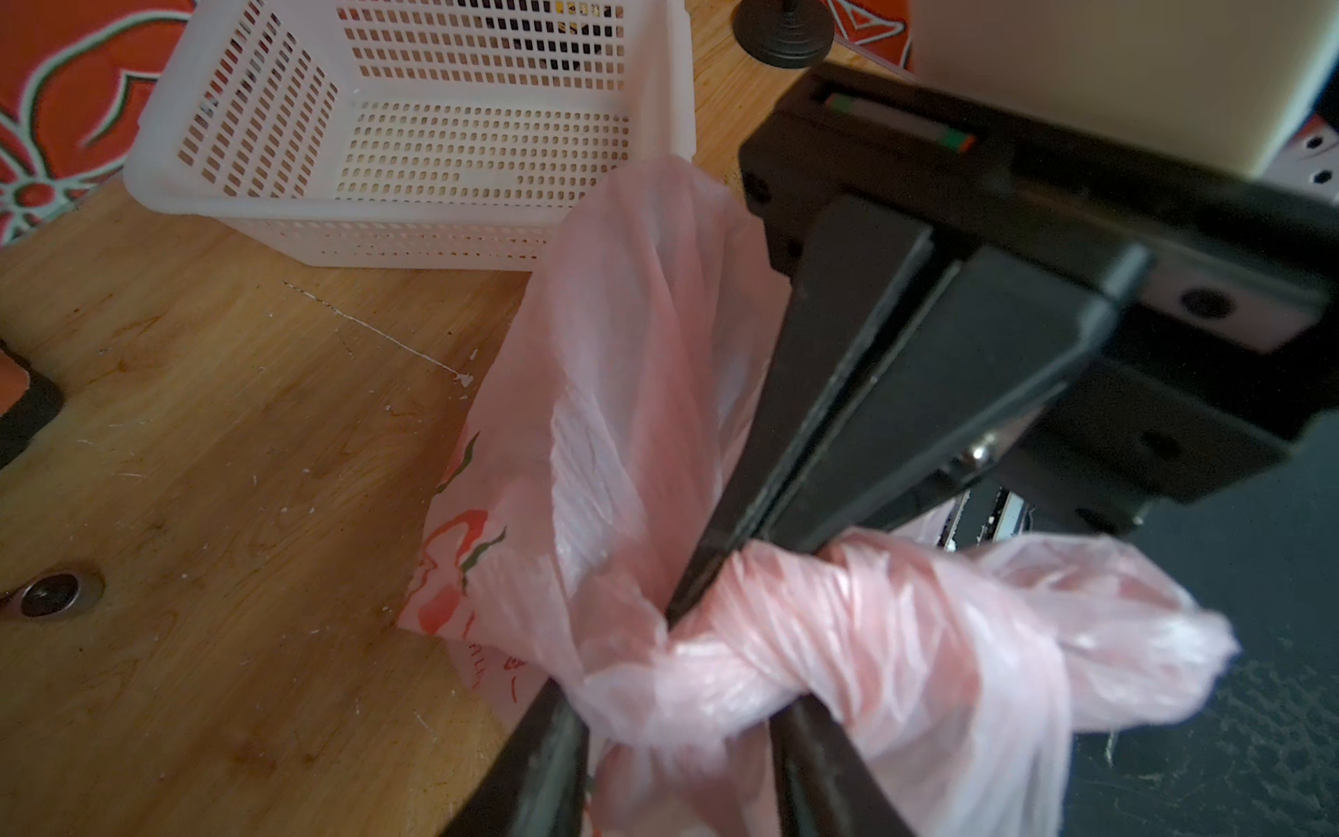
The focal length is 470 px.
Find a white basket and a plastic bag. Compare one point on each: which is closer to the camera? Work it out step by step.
White basket: pixel (379, 132), depth ≈ 43.6 cm
Plastic bag: pixel (969, 655), depth ≈ 7.3 cm
Comparison: 7.3 < 43.6
Answer: plastic bag
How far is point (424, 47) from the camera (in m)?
0.419
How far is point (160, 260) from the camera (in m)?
0.377
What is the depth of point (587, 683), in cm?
7.5
